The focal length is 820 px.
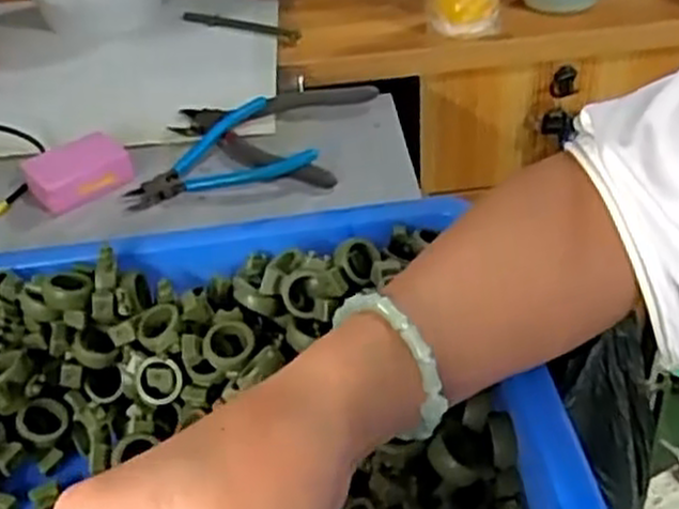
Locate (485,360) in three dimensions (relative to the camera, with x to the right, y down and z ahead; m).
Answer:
(0.061, 0.044, 0.344)

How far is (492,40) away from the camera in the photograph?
0.820 meters

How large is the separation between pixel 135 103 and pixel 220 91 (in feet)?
0.276

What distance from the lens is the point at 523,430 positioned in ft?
1.206

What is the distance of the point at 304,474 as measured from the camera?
24.7 centimetres

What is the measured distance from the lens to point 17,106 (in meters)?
0.785

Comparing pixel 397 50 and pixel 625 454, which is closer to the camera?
pixel 397 50

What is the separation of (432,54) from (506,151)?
0.494 feet

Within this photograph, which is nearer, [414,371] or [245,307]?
[414,371]

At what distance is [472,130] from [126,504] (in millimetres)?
711

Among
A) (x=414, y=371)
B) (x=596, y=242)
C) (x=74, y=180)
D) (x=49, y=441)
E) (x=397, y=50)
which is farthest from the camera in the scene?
(x=397, y=50)

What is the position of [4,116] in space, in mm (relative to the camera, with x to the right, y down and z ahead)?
(-319, -132, 780)

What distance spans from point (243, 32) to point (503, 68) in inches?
10.68

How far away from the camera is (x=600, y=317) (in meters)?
0.373

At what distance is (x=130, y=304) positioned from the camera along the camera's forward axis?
1.471ft

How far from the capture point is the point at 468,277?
13.32 inches

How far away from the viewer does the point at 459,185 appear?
0.915m

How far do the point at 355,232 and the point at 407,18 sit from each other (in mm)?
460

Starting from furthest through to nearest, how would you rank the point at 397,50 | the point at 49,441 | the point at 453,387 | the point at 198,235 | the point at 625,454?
the point at 625,454
the point at 397,50
the point at 198,235
the point at 49,441
the point at 453,387

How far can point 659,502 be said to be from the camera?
4.005ft

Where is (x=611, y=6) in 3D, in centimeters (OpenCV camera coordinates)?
(27.7, -25.2, 84.5)

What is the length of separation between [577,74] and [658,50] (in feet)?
0.275

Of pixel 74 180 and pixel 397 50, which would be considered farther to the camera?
pixel 397 50
